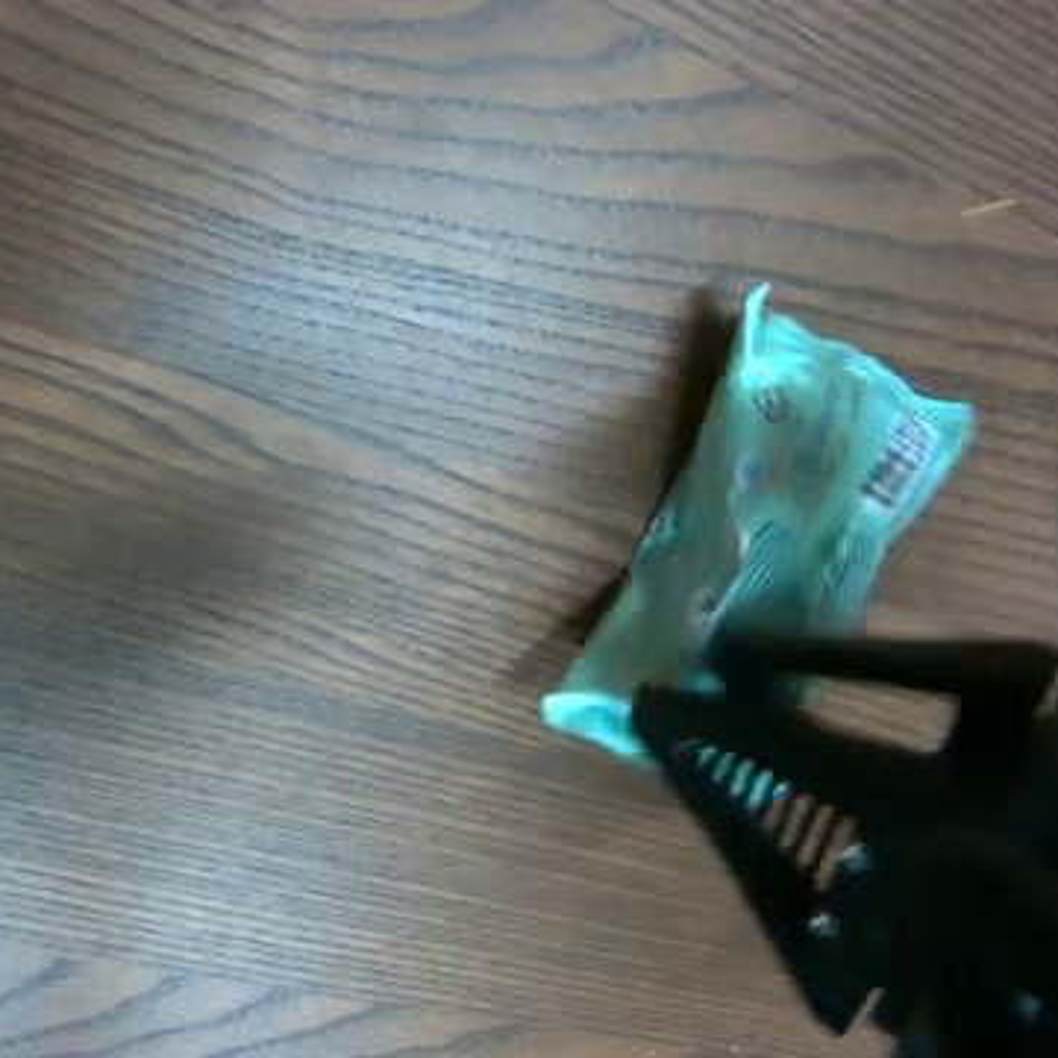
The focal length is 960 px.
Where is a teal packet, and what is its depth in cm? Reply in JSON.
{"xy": [765, 501], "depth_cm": 24.5}
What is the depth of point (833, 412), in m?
0.245
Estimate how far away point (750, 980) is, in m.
0.319
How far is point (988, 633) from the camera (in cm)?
31.0
